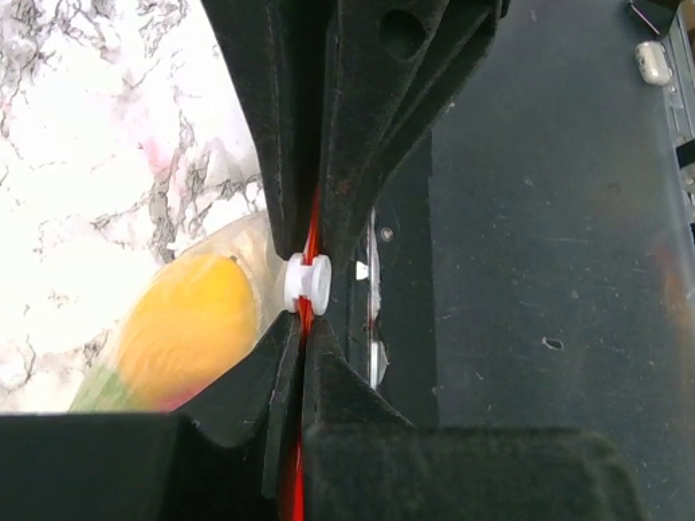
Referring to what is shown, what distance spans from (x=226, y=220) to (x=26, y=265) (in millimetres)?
141

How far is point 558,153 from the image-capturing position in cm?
60.0

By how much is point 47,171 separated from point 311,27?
33.2 cm

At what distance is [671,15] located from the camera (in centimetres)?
77.6

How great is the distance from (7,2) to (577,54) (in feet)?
2.043

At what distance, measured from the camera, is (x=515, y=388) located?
47.6 centimetres

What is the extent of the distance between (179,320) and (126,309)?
4.93 inches

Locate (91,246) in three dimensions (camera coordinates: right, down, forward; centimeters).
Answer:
(-17.8, -1.0, 35.6)

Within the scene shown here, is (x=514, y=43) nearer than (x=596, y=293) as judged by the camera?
No

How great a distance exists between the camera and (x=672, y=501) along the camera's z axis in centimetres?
51.7

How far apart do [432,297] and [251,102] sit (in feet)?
1.230

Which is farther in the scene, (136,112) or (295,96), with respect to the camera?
(136,112)

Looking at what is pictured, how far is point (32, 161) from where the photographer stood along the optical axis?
356 millimetres

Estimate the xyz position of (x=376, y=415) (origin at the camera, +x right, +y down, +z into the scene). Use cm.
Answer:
(0.4, 2.4, 8.0)

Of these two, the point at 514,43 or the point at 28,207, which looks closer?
the point at 28,207

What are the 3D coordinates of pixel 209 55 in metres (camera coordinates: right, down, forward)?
(-0.118, -0.174, 0.444)

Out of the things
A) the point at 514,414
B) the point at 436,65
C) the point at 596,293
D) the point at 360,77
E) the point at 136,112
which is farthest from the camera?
the point at 596,293

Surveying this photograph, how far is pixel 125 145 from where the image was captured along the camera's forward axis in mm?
388

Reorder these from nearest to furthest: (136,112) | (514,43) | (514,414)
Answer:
(136,112) → (514,414) → (514,43)

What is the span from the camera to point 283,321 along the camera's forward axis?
0.446 ft

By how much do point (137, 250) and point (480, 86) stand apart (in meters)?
0.404

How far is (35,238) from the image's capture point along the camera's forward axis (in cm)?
34.2

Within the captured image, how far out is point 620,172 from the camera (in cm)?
64.0
